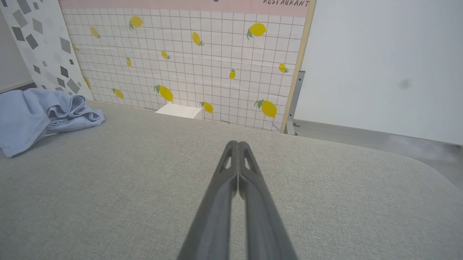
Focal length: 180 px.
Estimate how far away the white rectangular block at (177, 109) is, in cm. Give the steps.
True span ≈ 23.7 cm
Opposite edges: (161, 107), (201, 114)
Span in pixels = sqrt((201 - 161)^2 + (114 - 107)^2) = 41 px
Distance from the camera = focal length * true span / span in pixels = 180 * 23.7 / 41 = 104.0 cm
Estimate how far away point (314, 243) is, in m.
0.217
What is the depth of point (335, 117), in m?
1.052
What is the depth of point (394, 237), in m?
0.231
